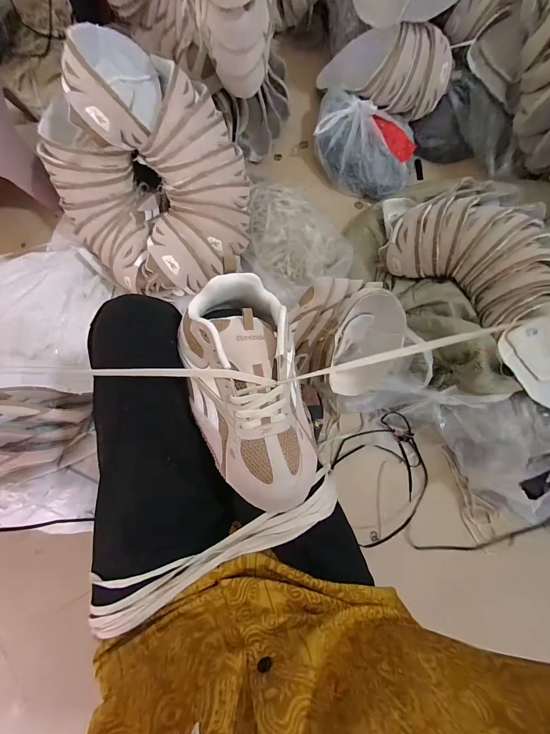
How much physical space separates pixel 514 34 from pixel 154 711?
123.8cm

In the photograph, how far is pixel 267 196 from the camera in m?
0.727

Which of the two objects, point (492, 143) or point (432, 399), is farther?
point (492, 143)

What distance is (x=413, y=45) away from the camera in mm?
677

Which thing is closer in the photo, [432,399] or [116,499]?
[116,499]

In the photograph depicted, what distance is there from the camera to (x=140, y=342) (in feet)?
1.223

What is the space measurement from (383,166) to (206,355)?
0.725 meters

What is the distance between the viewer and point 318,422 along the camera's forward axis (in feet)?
2.206

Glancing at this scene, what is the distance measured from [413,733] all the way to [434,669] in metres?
0.062

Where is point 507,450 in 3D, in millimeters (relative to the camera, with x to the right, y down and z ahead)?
(451, 162, 603)

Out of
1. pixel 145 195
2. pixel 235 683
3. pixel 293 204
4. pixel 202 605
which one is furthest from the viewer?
pixel 293 204

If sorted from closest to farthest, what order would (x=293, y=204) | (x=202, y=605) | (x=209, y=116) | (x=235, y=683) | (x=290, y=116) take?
(x=235, y=683) < (x=202, y=605) < (x=209, y=116) < (x=293, y=204) < (x=290, y=116)

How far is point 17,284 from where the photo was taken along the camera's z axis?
25.43 inches

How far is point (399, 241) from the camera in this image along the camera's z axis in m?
0.634

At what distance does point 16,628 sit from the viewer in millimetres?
632

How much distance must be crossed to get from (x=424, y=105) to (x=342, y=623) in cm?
101.4

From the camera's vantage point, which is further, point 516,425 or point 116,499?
point 516,425

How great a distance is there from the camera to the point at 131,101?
57.8 cm

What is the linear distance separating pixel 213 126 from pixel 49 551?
93.6 centimetres

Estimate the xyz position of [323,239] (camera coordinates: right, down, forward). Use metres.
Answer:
(0.118, -0.308, 0.749)

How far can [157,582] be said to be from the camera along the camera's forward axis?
32.4cm

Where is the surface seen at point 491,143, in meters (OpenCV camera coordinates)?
(0.538, -0.554, 0.771)

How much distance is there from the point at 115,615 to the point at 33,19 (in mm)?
1366
